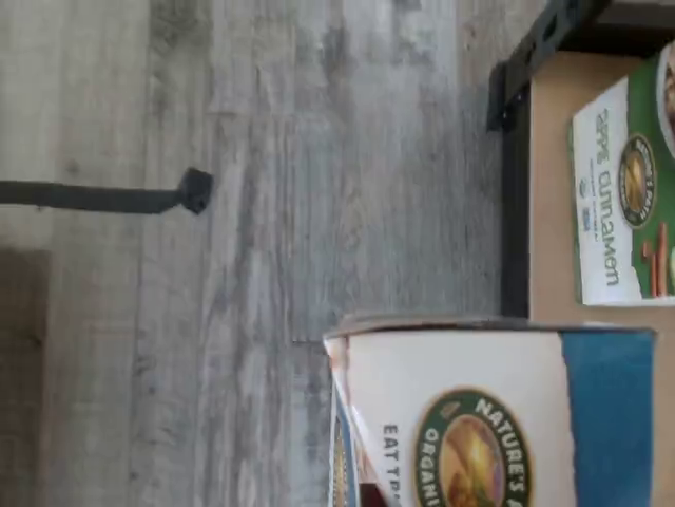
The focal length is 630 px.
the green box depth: 34.8cm
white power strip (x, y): not in frame
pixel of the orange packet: no orange packet visible
